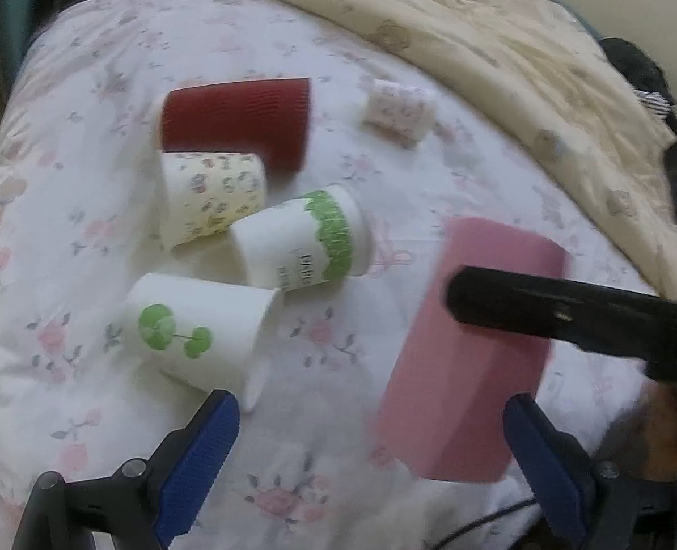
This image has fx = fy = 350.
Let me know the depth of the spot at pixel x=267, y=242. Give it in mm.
I'd say 207mm.
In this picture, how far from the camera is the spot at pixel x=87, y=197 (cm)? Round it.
Somewhere near 23cm.
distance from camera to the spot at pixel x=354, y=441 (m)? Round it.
Approximately 0.21m.
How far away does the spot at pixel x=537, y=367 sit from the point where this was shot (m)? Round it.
Approximately 0.11m.
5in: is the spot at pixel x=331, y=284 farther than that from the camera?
yes
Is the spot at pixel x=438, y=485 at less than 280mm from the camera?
yes
